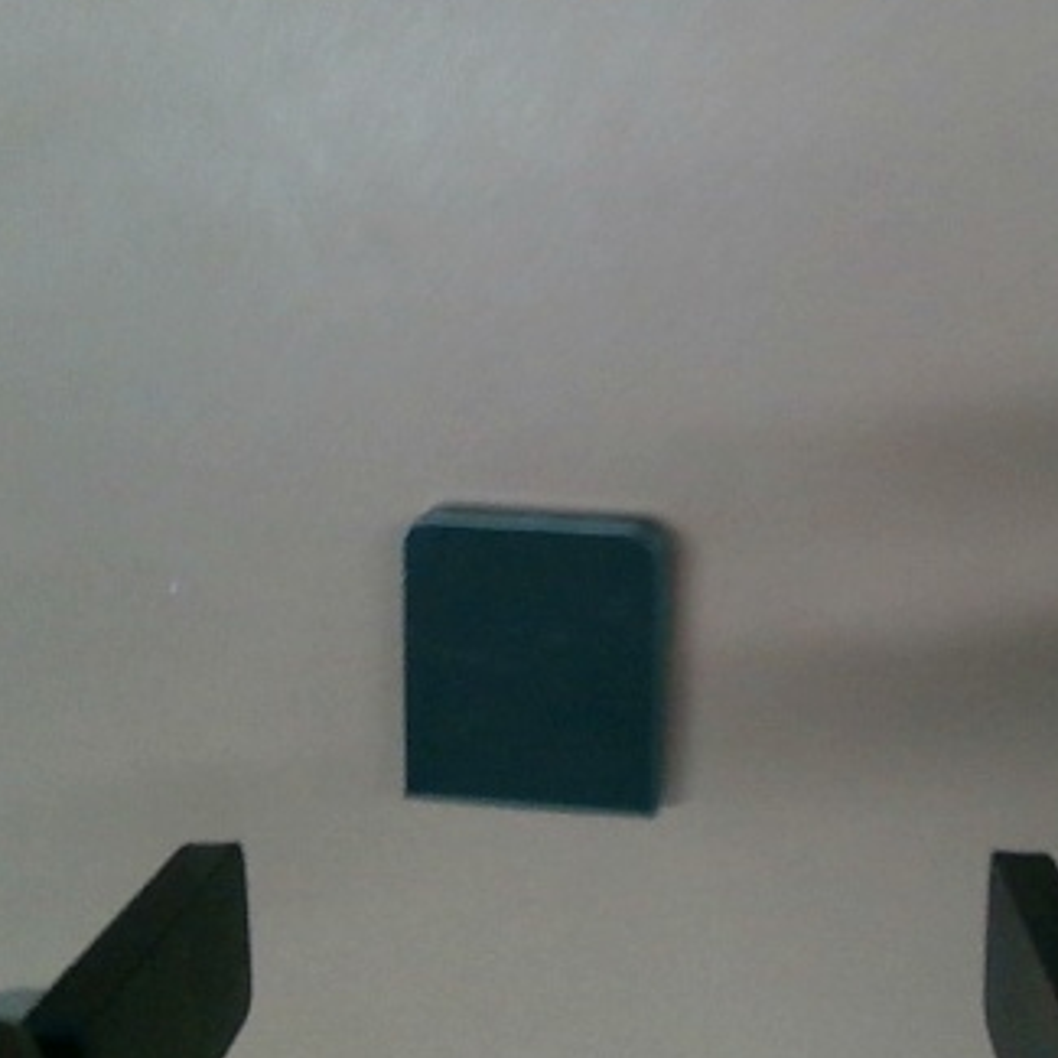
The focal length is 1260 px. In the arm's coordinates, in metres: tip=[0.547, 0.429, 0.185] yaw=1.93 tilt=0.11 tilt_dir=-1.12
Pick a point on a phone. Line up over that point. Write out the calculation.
Phone: pixel (535, 652)
Spot straight below the gripper: (738, 555)
Error right in the picture ≈ -0.054 m
Error up in the picture ≈ -0.025 m
Picture right, in the arm's axes = (cos(yaw), sin(yaw)) = (cos(1.93), sin(1.93)) = (-0.352, 0.936)
Picture up, in the arm's axes = (-sin(yaw), cos(yaw)) = (-0.936, -0.352)
Move = error right · picture right + error up · picture up = -0.054 · (-0.352, 0.936) + (-0.025) · (-0.936, -0.352) = (0.042, -0.042) m
Target = tip + move = (0.547, 0.429) + (0.042, -0.042) = (0.589, 0.387) m
Length of the move = √(0.042² + (-0.042)²) = 0.059 m
Lined up before the move (within 0.02 m)? 0.059 ≥ 0.02, so no
